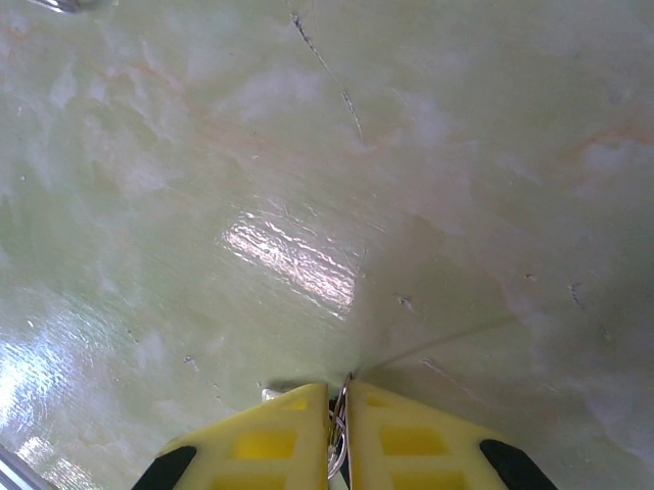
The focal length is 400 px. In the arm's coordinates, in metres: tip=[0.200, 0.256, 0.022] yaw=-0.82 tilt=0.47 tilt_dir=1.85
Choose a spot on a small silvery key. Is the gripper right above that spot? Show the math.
Small silvery key: pixel (338, 437)
Where the gripper would land: (354, 378)
Gap right in the image: about 0.002 m
Gap up in the image: about -0.006 m
Image right, in the arm's axes = (cos(yaw), sin(yaw)) = (cos(-0.82), sin(-0.82)) = (0.682, -0.731)
Image up, in the arm's axes = (-sin(yaw), cos(yaw)) = (0.731, 0.682)
Move = gap right * image right + gap up * image up = 0.002 * (0.682, -0.731) + (-0.006) * (0.731, 0.682) = (-0.003, -0.006) m
Target = tip + move = (0.200, 0.256) + (-0.003, -0.006) = (0.197, 0.250) m
Length of the move = sqrt((-0.003)^2 + (-0.006)^2) = 0.007 m
Lined up (within 0.02 m)? 0.007 < 0.02, so yes
